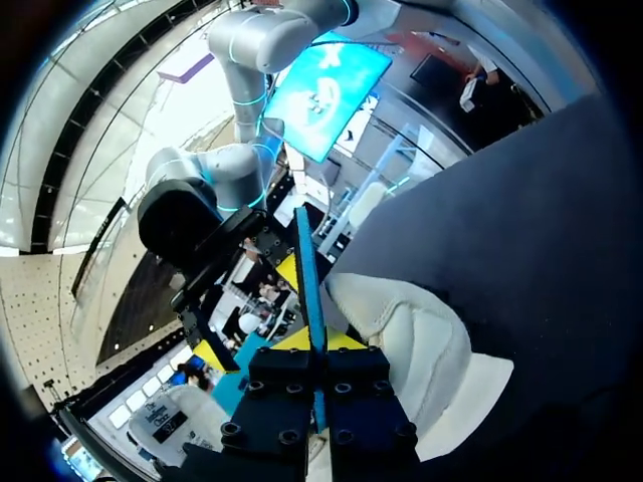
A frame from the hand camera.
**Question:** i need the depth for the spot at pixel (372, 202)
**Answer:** 1.612 m

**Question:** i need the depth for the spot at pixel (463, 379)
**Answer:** 0.074 m

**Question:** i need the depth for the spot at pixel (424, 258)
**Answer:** 0.271 m

